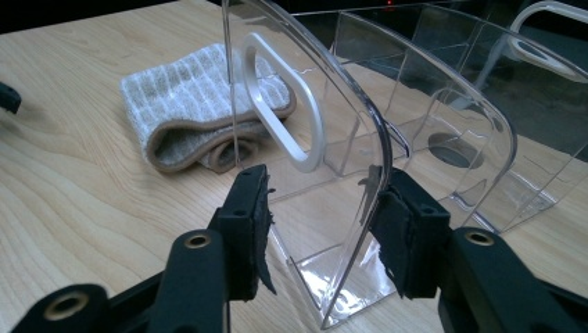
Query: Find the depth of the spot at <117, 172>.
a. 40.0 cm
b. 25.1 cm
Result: b. 25.1 cm
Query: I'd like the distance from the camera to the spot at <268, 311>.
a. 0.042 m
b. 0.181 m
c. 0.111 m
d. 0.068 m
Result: b. 0.181 m
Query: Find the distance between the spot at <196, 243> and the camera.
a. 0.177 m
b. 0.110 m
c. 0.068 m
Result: c. 0.068 m
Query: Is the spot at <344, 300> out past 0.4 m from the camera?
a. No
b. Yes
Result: a. No
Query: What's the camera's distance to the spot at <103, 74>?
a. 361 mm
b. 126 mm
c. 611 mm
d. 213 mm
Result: a. 361 mm
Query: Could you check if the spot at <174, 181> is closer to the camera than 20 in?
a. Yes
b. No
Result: a. Yes
